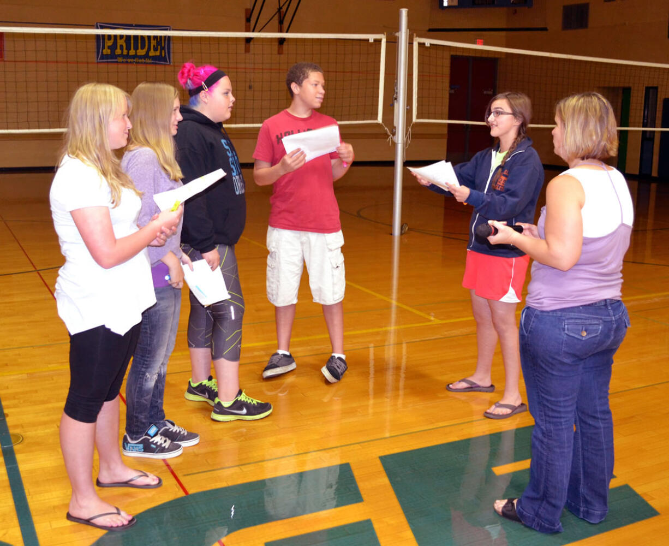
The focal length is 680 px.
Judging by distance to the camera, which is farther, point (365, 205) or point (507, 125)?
point (365, 205)

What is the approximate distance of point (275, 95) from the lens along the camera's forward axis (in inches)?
613

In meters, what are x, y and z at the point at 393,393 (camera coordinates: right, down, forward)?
(0.32, 0.66, 3.75)

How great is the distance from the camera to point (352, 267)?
673 cm

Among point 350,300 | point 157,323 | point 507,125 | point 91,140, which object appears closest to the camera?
point 91,140

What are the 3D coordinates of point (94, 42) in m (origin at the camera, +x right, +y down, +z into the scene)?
(-4.89, -4.69, 13.91)

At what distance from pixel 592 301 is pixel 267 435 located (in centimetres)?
165

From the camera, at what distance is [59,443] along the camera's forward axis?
3.10m

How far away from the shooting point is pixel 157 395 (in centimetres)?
301

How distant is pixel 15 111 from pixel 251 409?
12.2m

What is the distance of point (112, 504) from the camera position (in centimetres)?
259

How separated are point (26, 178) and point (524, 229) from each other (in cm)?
1278

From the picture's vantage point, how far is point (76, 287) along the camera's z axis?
2.22 metres

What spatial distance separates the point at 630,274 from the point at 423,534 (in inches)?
197

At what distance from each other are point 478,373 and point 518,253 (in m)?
0.81

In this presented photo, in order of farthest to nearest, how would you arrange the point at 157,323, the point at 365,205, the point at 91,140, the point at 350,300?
the point at 365,205 > the point at 350,300 > the point at 157,323 > the point at 91,140

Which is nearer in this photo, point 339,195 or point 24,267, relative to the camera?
point 24,267

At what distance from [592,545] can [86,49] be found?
14.0m

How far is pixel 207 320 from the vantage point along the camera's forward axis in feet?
11.1

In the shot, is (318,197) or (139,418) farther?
(318,197)

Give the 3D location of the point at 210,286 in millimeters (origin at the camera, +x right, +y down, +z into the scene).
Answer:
(-524, 59, 2896)

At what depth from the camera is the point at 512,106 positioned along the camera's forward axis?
326 cm

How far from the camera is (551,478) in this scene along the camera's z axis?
2359mm
